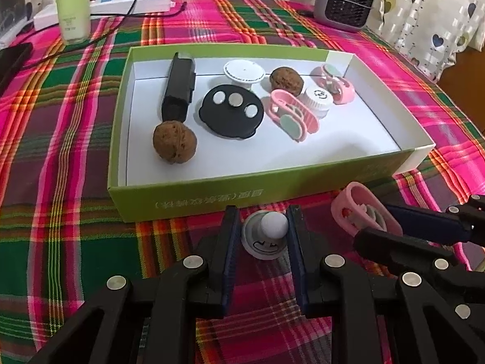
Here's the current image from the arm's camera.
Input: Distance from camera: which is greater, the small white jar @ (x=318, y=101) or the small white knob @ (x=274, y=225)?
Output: The small white jar.
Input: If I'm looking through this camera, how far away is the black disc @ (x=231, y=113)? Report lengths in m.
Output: 0.182 m.
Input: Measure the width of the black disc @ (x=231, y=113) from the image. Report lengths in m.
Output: 0.046 m.
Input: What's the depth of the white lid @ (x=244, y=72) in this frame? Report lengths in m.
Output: 0.194 m.
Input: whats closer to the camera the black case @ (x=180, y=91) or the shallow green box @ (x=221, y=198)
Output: The shallow green box.
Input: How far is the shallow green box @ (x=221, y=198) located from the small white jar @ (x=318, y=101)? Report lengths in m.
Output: 0.126 m.
